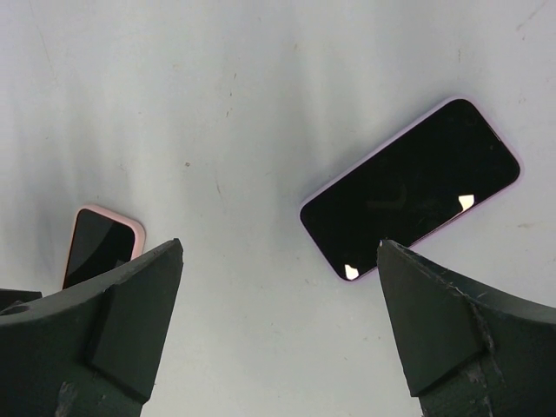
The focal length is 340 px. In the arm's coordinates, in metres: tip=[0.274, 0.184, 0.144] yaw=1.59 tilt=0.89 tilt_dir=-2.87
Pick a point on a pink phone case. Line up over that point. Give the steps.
Pink phone case: pixel (437, 108)
Where the gripper would land: (326, 227)
Error right in the image ≈ 0.078 m
Error up in the image ≈ 0.085 m
Image right, in the arm's axes = (cos(yaw), sin(yaw)) = (cos(1.59), sin(1.59)) = (-0.019, 1.000)
Image up, in the arm's axes = (-sin(yaw), cos(yaw)) = (-1.000, -0.019)
Move = error right × image right + error up × image up = 0.078 × (-0.019, 1.000) + 0.085 × (-1.000, -0.019) = (-0.086, 0.076) m
New position = tip + move = (0.274, 0.184) + (-0.086, 0.076) = (0.188, 0.260) m
Distance to move = √((-0.086)² + 0.076²) = 0.115 m
Lined up before moving (within 0.02 m)? 0.115 ≥ 0.02, so no
